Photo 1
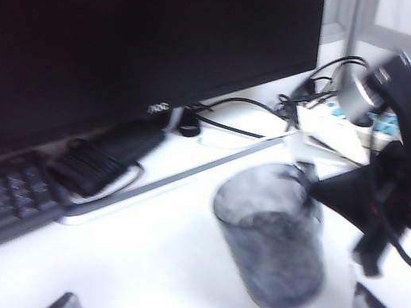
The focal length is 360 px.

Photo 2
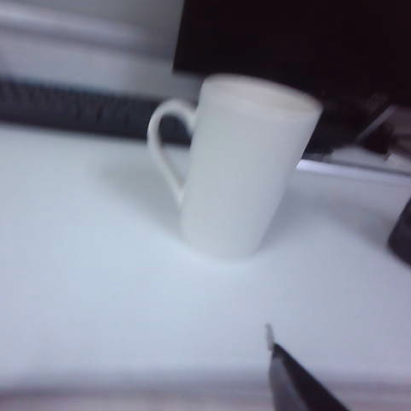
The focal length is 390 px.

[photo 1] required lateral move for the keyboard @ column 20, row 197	left
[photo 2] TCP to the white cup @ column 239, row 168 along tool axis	181 mm
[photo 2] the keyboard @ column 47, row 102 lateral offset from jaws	left: 131 mm
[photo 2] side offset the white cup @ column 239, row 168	right: 64 mm
